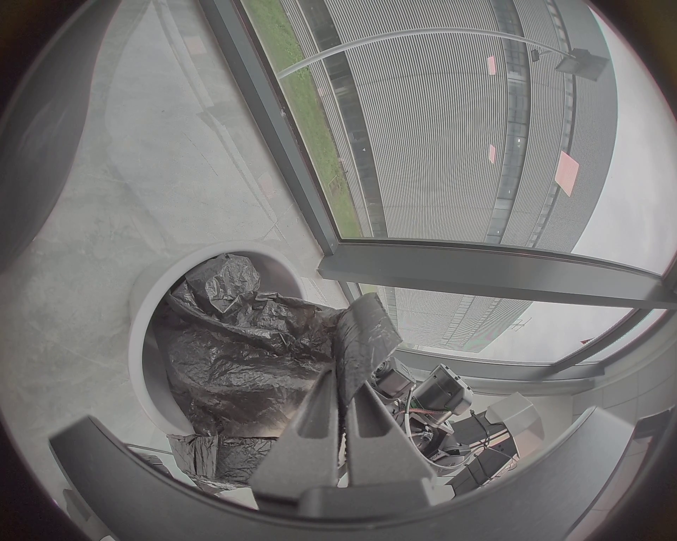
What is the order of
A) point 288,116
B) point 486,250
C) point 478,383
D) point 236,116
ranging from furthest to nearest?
1. point 478,383
2. point 486,250
3. point 288,116
4. point 236,116

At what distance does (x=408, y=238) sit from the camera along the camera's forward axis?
0.65 m

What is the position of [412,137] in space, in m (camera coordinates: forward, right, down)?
(0.380, 0.188, -0.341)

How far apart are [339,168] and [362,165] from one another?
0.07 metres

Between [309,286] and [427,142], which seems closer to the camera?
[427,142]

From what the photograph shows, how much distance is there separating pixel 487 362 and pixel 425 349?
2.209 feet

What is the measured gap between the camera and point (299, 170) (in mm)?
500

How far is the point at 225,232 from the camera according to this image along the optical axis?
366mm

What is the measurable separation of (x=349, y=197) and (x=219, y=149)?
0.41m

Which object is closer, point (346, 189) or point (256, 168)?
point (256, 168)

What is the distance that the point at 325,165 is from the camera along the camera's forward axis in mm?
524

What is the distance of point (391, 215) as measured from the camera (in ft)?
1.97

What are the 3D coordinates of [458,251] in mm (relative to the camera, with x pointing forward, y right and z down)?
(567, 417, -71)

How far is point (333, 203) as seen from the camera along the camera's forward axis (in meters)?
0.64

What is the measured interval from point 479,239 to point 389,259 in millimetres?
334

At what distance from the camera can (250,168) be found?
39.8cm

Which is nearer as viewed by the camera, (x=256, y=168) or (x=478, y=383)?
(x=256, y=168)

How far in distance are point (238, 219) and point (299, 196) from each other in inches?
8.87

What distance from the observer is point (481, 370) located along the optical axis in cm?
136.9

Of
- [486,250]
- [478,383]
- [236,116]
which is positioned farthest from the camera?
[478,383]

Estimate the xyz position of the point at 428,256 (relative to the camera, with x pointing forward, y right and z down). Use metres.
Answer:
(0.594, 0.314, -0.053)

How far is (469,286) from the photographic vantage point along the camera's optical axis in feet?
1.61

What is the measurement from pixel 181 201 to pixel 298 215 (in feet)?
1.21
